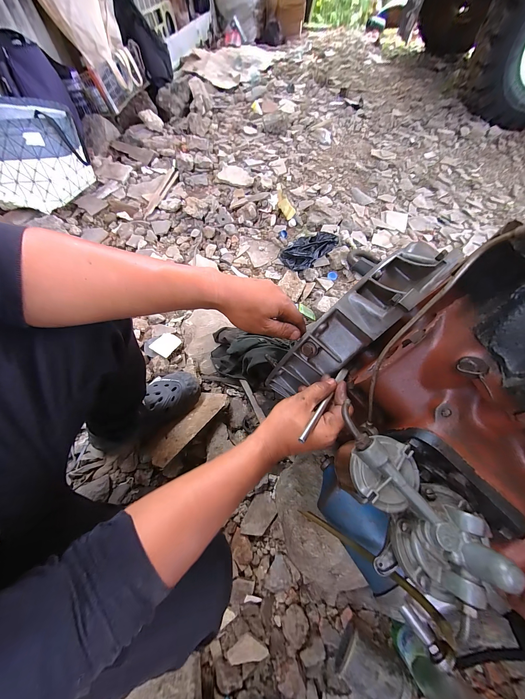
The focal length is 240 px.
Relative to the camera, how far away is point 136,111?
1.161 meters

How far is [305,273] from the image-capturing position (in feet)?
2.867

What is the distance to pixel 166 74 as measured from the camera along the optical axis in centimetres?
118.6

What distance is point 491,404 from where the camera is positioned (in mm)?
199

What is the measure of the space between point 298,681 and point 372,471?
0.600m

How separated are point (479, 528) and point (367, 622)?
0.551 meters

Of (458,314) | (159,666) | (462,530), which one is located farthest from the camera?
(159,666)

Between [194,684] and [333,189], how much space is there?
1.526 metres

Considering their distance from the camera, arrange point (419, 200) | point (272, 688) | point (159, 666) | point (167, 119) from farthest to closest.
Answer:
point (167, 119) → point (419, 200) → point (272, 688) → point (159, 666)

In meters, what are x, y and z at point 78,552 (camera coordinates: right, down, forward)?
(-0.166, 0.184, 0.218)

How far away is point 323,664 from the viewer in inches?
18.44

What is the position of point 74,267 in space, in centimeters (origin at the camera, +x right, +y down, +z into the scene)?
(-17.3, -7.6, 22.1)

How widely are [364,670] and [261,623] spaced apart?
0.654 ft

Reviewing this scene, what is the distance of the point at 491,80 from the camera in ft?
3.721

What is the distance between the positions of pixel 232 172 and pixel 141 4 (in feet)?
4.171

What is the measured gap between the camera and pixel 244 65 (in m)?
1.669

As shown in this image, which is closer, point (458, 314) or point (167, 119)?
point (458, 314)

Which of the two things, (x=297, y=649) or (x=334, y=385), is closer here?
(x=334, y=385)

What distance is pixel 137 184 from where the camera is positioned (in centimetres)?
102.4

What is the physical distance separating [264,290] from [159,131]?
55.43 inches

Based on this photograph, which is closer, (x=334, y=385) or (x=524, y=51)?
(x=334, y=385)

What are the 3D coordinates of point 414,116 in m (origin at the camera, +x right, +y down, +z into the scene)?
(0.886, -1.356, 1.402)

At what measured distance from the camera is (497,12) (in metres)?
1.027
